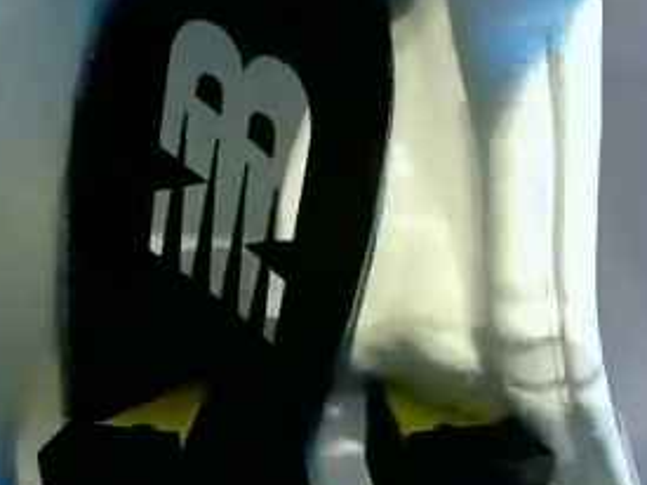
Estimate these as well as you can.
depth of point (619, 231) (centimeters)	16.2
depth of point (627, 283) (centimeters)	16.9
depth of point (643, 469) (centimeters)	20.6
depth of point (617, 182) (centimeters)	15.7
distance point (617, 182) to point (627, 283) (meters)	0.041
